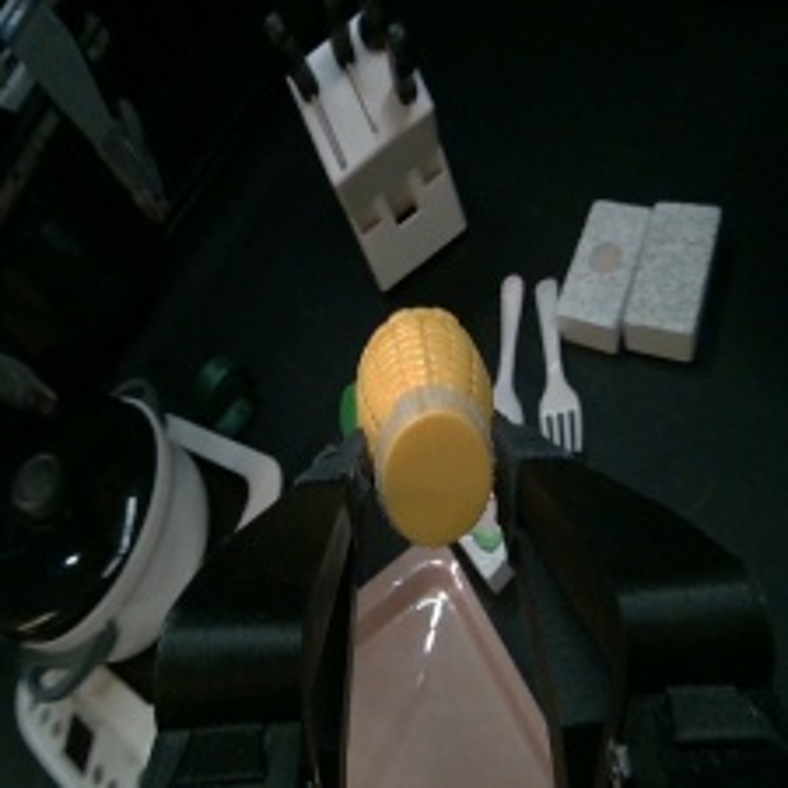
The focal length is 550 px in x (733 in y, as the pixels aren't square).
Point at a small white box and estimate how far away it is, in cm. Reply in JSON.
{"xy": [597, 285], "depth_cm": 32.8}
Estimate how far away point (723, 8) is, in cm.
41.7
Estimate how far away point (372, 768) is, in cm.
27.4
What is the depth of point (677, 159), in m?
0.369
